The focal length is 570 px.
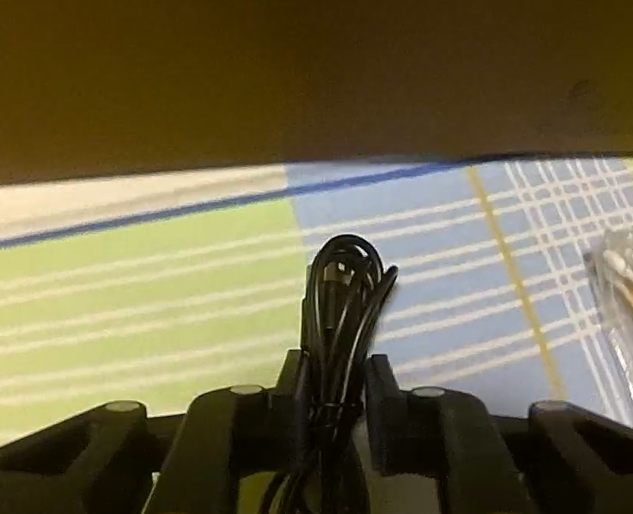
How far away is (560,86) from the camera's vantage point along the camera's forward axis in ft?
0.56

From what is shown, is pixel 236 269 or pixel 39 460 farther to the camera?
pixel 236 269

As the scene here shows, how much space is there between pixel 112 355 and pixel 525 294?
0.14 m

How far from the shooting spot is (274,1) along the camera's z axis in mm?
129

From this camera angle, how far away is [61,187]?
19.1 centimetres

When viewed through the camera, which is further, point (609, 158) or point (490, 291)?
point (609, 158)

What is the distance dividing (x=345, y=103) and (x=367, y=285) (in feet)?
0.18

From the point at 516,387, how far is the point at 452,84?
10.0 cm

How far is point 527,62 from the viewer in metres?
0.16

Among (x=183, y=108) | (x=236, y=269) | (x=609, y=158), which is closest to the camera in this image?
(x=183, y=108)

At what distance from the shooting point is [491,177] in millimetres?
210

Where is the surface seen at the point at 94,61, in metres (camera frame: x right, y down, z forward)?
(-0.060, -0.052, 0.139)

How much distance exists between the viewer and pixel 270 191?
0.20m

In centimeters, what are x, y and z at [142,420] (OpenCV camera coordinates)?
(-3.1, 2.9, 9.3)

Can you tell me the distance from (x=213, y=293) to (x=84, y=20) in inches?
3.68

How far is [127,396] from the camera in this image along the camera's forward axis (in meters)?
0.17

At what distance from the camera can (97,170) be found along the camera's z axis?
0.614 ft

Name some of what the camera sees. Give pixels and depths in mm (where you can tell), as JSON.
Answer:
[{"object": "counter", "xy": [52, 293], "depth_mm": 175}, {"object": "black cable", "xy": [346, 293]}]
